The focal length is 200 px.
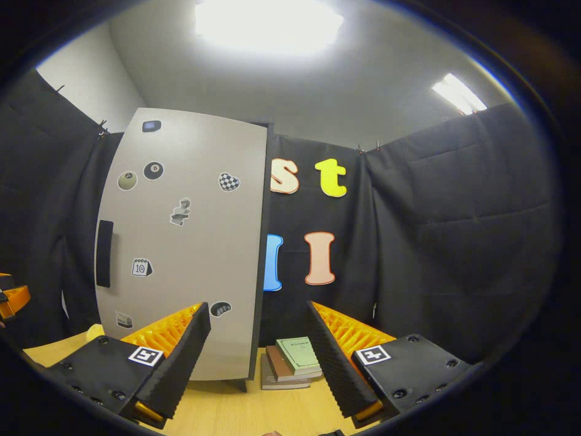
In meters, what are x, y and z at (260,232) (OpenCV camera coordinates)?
(-0.066, 0.037, 0.432)

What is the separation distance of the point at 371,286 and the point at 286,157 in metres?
0.896

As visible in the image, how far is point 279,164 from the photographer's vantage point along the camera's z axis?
1.026m

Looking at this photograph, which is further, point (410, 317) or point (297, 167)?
point (297, 167)

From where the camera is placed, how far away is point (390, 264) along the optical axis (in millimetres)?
836

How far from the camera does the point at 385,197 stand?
0.967m

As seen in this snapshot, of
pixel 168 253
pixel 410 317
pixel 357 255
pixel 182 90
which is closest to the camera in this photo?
pixel 168 253

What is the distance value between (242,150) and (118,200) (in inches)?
12.22

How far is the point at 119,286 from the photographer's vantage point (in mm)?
249

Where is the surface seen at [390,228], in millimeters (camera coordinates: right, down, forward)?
(504, 56, 896)

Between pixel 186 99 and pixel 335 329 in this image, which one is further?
pixel 186 99

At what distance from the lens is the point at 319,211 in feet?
3.324

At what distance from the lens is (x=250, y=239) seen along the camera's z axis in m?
0.423

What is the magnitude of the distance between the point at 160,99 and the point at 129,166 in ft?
6.928

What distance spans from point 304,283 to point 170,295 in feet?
2.266

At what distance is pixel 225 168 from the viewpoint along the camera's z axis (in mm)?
416

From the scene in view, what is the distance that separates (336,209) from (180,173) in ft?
2.762

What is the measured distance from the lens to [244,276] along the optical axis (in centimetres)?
40.6

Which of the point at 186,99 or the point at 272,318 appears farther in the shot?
the point at 186,99

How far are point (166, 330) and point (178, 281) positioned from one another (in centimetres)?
30.5

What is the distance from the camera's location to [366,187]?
1.092m

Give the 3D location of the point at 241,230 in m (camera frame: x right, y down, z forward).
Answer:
(-0.106, 0.031, 0.417)

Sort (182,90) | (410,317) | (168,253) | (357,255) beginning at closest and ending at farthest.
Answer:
1. (168,253)
2. (410,317)
3. (357,255)
4. (182,90)
